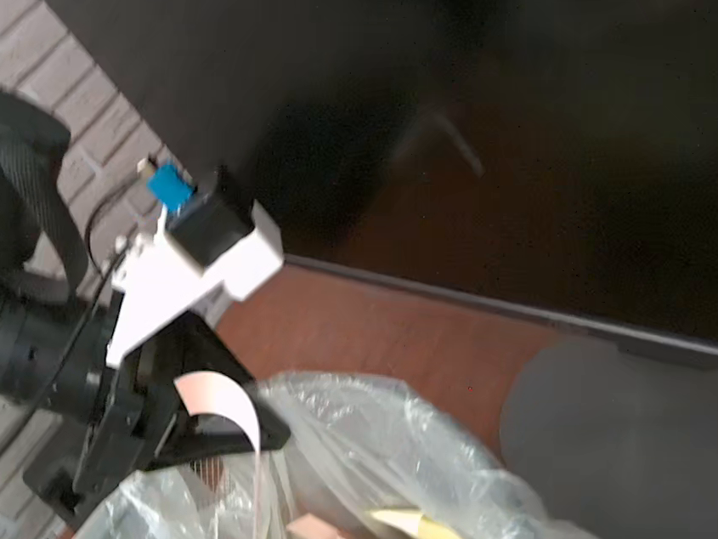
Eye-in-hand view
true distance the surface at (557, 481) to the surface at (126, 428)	0.35 m
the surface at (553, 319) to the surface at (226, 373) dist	0.20 m
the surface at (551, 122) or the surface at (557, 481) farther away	the surface at (557, 481)
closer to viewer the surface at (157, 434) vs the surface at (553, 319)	the surface at (157, 434)
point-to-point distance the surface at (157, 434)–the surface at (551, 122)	0.21 m
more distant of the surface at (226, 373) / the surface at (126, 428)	the surface at (226, 373)
